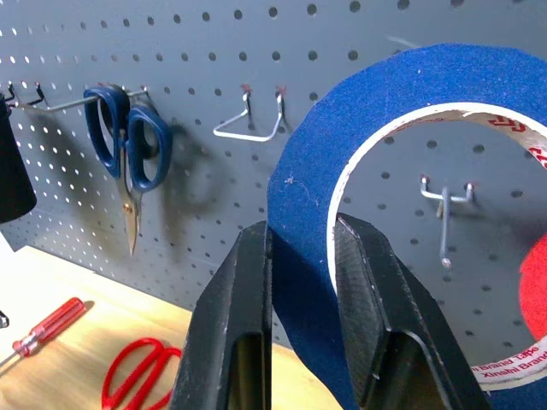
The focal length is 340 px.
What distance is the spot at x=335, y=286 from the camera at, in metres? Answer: Estimated at 0.092 metres.
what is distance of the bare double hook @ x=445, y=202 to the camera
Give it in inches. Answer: Its depth is about 9.1 inches.
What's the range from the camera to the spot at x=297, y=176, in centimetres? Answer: Roughly 9.9 centimetres.
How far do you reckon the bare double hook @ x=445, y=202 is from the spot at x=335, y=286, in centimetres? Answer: Around 17.7 centimetres, point to point.
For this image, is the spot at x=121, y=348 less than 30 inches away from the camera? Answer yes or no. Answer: yes
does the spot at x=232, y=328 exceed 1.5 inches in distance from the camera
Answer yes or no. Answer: yes
